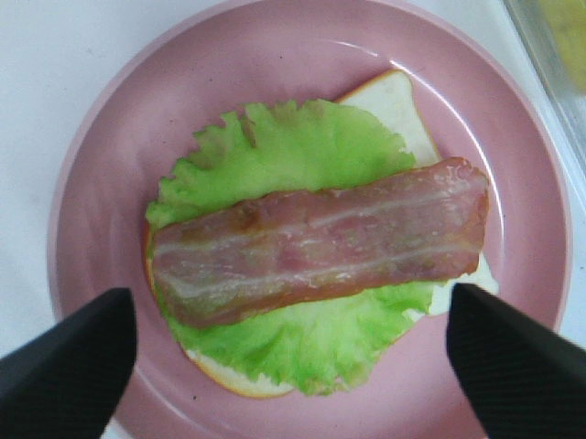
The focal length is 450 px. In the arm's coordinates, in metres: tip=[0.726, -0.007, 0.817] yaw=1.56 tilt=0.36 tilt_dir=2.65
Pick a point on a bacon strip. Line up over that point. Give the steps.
Bacon strip: pixel (281, 249)
Going straight down, the gripper lands at: (269, 284)
Gap right in the image ~ 0.004 m
Gap up in the image ~ 0.013 m
Image right, in the arm's axes = (cos(yaw), sin(yaw)) = (cos(1.56), sin(1.56)) = (0.011, 1.000)
Image up, in the arm's axes = (-sin(yaw), cos(yaw)) = (-1.000, 0.011)
Move = gap right * image right + gap up * image up = 0.004 * (0.011, 1.000) + 0.013 * (-1.000, 0.011) = (-0.013, 0.004) m
Target = tip + move = (0.726, -0.007) + (-0.013, 0.004) = (0.713, -0.003) m
Length of the move = sqrt((-0.013)**2 + 0.004**2) = 0.014 m
Lined up to begin with (within 0.02 m)? 0.014 < 0.02, so yes
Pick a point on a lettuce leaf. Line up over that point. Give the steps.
Lettuce leaf: pixel (322, 347)
Going straight down, the gripper lands at: (269, 284)
Gap right in the image ~ 0.024 m
Gap up in the image ~ -0.030 m
Image right, in the arm's axes = (cos(yaw), sin(yaw)) = (cos(1.56), sin(1.56)) = (0.011, 1.000)
Image up, in the arm's axes = (-sin(yaw), cos(yaw)) = (-1.000, 0.011)
Move = gap right * image right + gap up * image up = 0.024 * (0.011, 1.000) + (-0.030) * (-1.000, 0.011) = (0.030, 0.024) m
Target = tip + move = (0.726, -0.007) + (0.030, 0.024) = (0.756, 0.017) m
Length of the move = sqrt(0.030**2 + 0.024**2) = 0.038 m
Lined up to begin with (within 0.02 m)? 0.038 >= 0.02, so no
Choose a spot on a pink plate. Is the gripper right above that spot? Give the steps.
Pink plate: pixel (267, 52)
Going straight down, the gripper lands at: (269, 284)
Gap right in the image ~ 0.003 m
Gap up in the image ~ 0.089 m
Image right, in the arm's axes = (cos(yaw), sin(yaw)) = (cos(1.56), sin(1.56)) = (0.011, 1.000)
Image up, in the arm's axes = (-sin(yaw), cos(yaw)) = (-1.000, 0.011)
Move = gap right * image right + gap up * image up = 0.003 * (0.011, 1.000) + 0.089 * (-1.000, 0.011) = (-0.089, 0.004) m
Target = tip + move = (0.726, -0.007) + (-0.089, 0.004) = (0.637, -0.003) m
Length of the move = sqrt((-0.089)**2 + 0.004**2) = 0.089 m
Lined up (within 0.02 m)? 0.089 >= 0.02, so no
